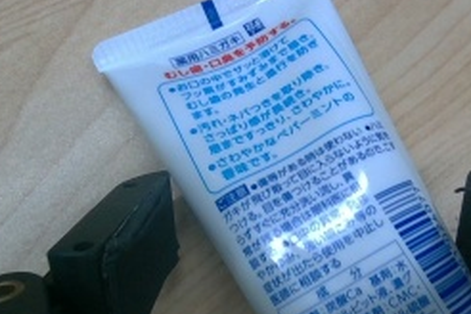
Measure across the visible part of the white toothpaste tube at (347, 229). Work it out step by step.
Actual size ≈ 4.4 cm
Endpoints: (242, 287), (423, 189)
Apparent size = √((423 - 242)² + (287 - 189)²) = 206 px
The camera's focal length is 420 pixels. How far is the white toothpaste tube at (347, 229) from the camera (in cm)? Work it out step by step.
Depth = focal length × actual size / apparent size = 420 × 4.4 / 206 = 9.0 cm
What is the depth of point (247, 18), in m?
0.108
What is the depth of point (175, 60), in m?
0.103
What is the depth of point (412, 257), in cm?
8.0
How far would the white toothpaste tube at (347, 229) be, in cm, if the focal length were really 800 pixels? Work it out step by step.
Depth = focal length × actual size / apparent size = 800 × 4.4 / 206 = 17.1 cm
